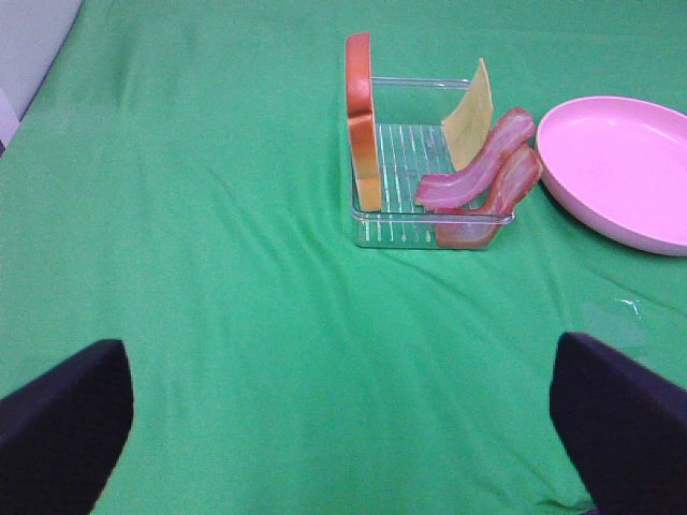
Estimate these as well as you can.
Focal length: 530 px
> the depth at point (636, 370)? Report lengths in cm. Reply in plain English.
The distance between the lens and point (636, 370) is 9.9 centimeters.
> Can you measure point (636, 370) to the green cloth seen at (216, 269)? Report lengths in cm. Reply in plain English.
Going straight from point (636, 370) to the green cloth seen at (216, 269) covers 37.5 centimeters.
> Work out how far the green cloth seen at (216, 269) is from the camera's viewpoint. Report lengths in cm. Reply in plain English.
The range from the camera to the green cloth seen at (216, 269) is 43.9 centimeters.
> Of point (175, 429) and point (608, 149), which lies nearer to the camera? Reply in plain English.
Measured from the camera, the closer of point (175, 429) and point (608, 149) is point (175, 429).
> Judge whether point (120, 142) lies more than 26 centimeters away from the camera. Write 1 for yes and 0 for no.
1
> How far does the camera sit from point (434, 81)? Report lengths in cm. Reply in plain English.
The z-distance from the camera to point (434, 81) is 54.7 centimeters.
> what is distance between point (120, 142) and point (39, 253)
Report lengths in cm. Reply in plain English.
The vector from point (120, 142) to point (39, 253) has a length of 14.5 centimeters.
